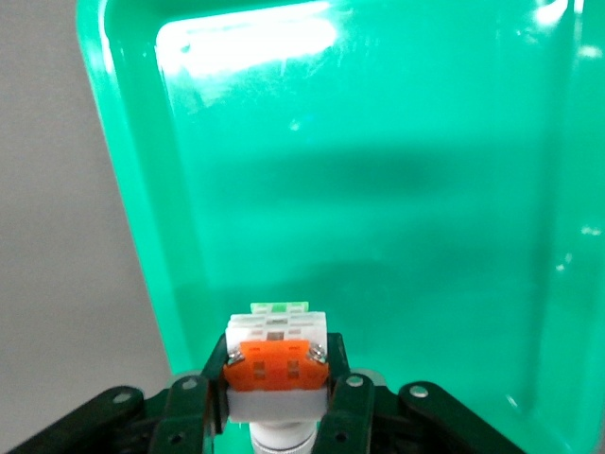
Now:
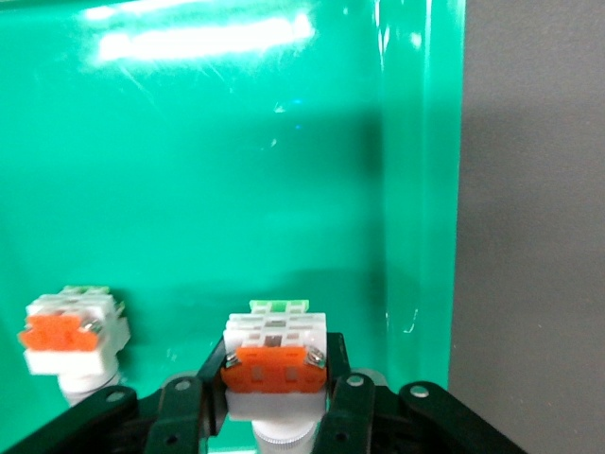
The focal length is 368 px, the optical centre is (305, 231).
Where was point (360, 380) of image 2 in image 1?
on the gripper
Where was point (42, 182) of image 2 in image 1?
[269, 147]
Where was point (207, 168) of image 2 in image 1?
[415, 134]
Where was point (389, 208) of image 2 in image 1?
[570, 167]
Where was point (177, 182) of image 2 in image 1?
[387, 146]
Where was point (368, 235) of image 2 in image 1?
[545, 192]
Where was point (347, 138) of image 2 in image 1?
[539, 107]
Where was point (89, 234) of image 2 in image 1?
[300, 194]
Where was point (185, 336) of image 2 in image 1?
[368, 290]
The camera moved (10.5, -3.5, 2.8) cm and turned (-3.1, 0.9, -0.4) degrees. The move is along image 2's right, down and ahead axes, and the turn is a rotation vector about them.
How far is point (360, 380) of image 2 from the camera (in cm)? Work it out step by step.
Match in image 1: it moves with the camera, so can't triangulate
Depth by eye ≈ 11.8 cm
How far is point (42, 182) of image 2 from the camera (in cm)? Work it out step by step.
Match in image 1: (269, 147)
Lens distortion: small
With the camera's turn undone = (269, 147) rotated by (3.1, -0.9, 0.4) degrees = (263, 125)
Parallax in x = 263 - 42 = 221 px
Pixels from centre = 263 - 305 = -42 px
Depth = (focal length * move right - pixels from centre * move ahead) / parallax = (368 * 10.5 - (-42) * 2.8) / 221 = (3864 - (-117.6)) / 221 = 3981.6 / 221 = 18.0 cm
